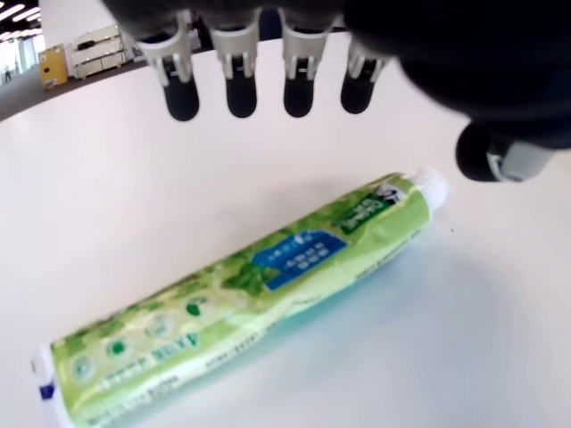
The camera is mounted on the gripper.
Question: the depth at the green toothpaste tube near (241, 293)? (in cm)
Answer: 10.5

Question: If you measured straight from the spot at (554, 279) to the spot at (194, 267) with a ruler, what would you get? (in cm)
Answer: 14.8

Question: Give me the range from the camera to the spot at (423, 295). (in cm)
Answer: 12.2

